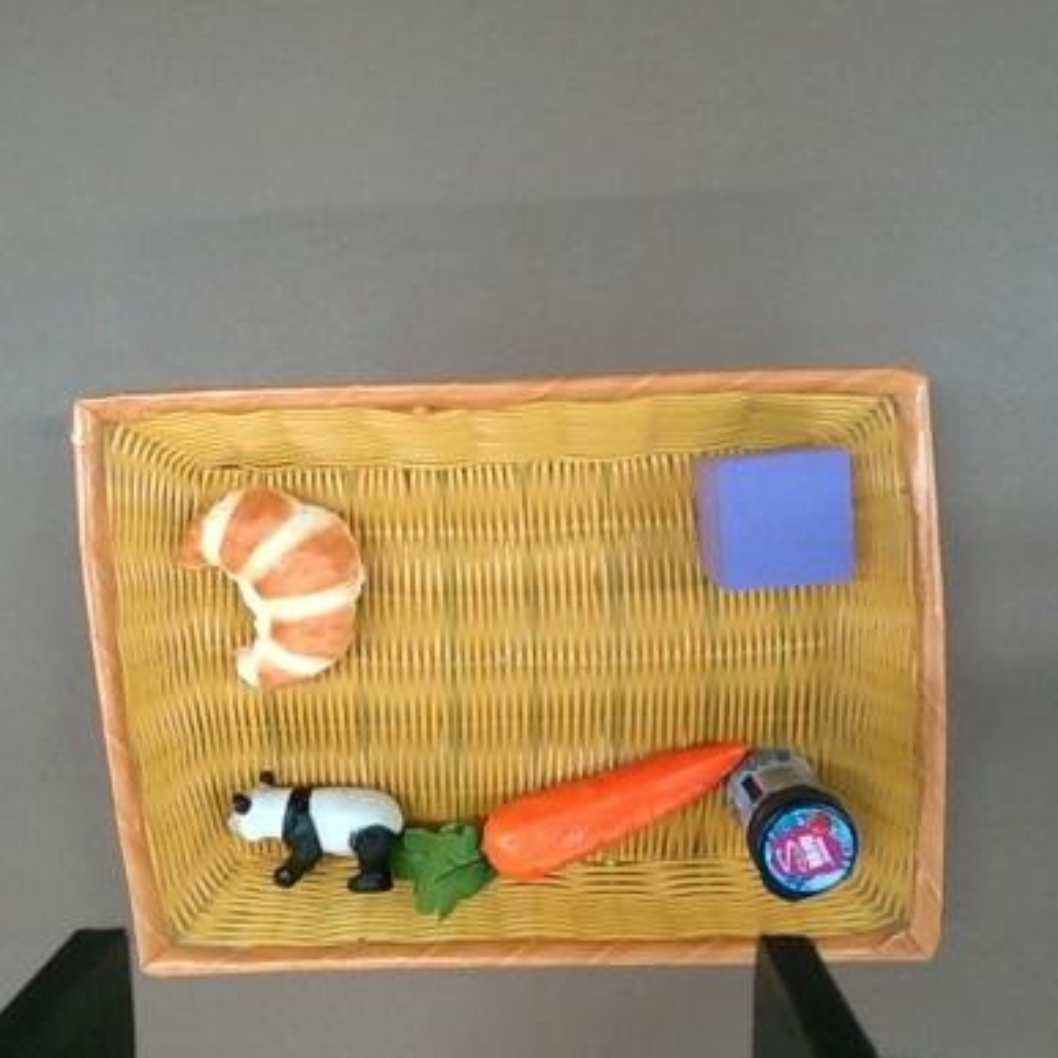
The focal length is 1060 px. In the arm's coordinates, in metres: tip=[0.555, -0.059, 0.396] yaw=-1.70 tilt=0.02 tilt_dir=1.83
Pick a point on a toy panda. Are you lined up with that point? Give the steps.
Toy panda: pixel (315, 818)
Going straight down, the gripper lands at: (506, 642)
Gap right in the picture ≈ -0.099 m
Gap up in the picture ≈ -0.085 m
Picture right, in the arm's axes = (cos(yaw), sin(yaw)) = (cos(-1.70), sin(-1.70)) = (-0.129, -0.992)
Picture up, in the arm's axes = (-sin(yaw), cos(yaw)) = (0.992, -0.129)
Move = gap right × picture right + gap up × picture up = -0.099 × (-0.129, -0.992) + (-0.085) × (0.992, -0.129) = (-0.072, 0.109) m
Goal = tip + move = (0.555, -0.059) + (-0.072, 0.109) = (0.483, 0.050) m
Length of the move = √((-0.072)² + 0.109²) = 0.131 m
Lined up (within 0.02 m)? 0.131 ≥ 0.02, so no
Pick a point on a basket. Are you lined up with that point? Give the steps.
Basket: pixel (545, 638)
Going straight down, the gripper lands at: (506, 642)
Gap right in the picture ≈ 0.021 m
Gap up in the picture ≈ 0.002 m
Picture right, in the arm's axes = (cos(yaw), sin(yaw)) = (cos(-1.70), sin(-1.70)) = (-0.129, -0.992)
Picture up, in the arm's axes = (-sin(yaw), cos(yaw)) = (0.992, -0.129)
Move = gap right × picture right + gap up × picture up = 0.021 × (-0.129, -0.992) + 0.002 × (0.992, -0.129) = (-0.001, -0.021) m
Goal = tip + move = (0.555, -0.059) + (-0.001, -0.021) = (0.554, -0.080) m
Length of the move = √((-0.001)² + (-0.021)²) = 0.021 m
Lined up (within 0.02 m)? 0.021 ≥ 0.02, so no
